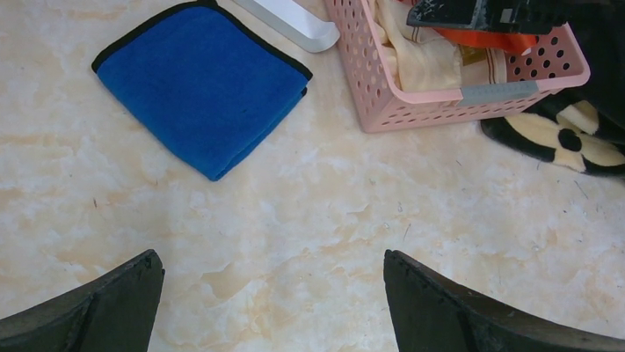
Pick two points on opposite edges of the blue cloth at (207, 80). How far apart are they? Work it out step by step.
Physical size: about 16.3 cm
Endpoints: (145, 22), (266, 135)
Size in the image = sqrt((266 - 145)^2 + (135 - 22)^2) = 166 px
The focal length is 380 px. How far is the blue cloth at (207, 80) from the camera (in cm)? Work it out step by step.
Depth = focal length * physical size / size in the image = 380 * 16.3 / 166 = 37.3 cm
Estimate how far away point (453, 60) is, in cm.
39.2
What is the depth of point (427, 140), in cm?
40.8
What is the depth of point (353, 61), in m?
0.379
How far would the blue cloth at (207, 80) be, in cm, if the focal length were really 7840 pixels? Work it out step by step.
Depth = focal length * physical size / size in the image = 7840 * 16.3 / 166 = 769.8 cm
